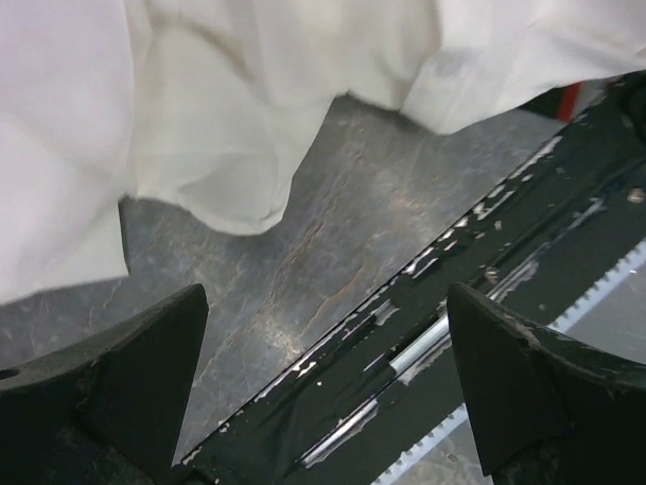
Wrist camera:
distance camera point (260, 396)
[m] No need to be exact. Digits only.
0.30

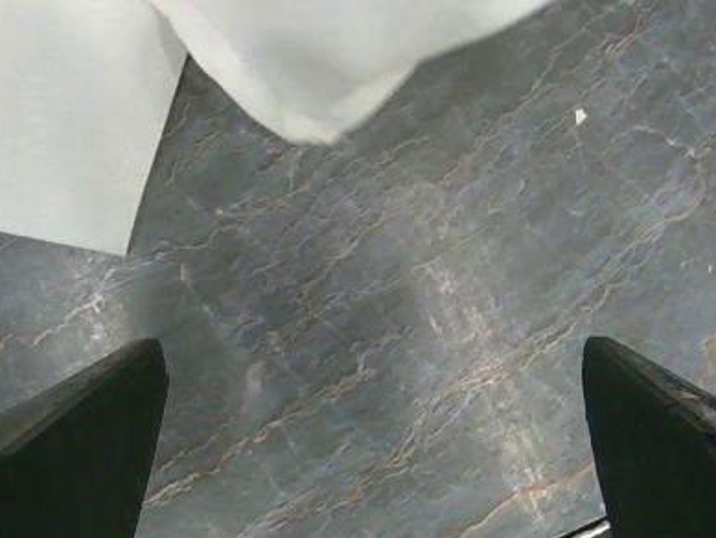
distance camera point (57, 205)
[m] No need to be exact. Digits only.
0.20

